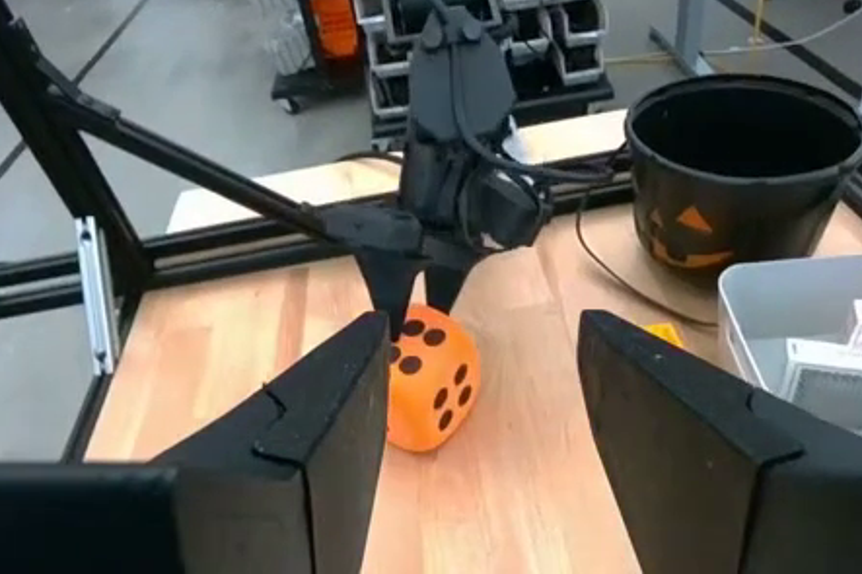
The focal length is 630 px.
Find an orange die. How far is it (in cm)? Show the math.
Location: (432, 372)
Endpoints: (432, 449), (436, 313)
Size in pixels = √((436 − 432)² + (449 − 313)²) = 136 px
Actual size ≈ 9.7 cm
Distance from the camera = focal length × actual size ÷ size in pixels = 630 × 9.7 ÷ 136 = 44.9 cm
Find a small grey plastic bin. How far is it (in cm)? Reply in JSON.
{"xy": [789, 298], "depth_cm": 46.4}
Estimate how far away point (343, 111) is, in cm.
262.2
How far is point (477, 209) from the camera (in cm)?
43.2
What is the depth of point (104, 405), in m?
0.556
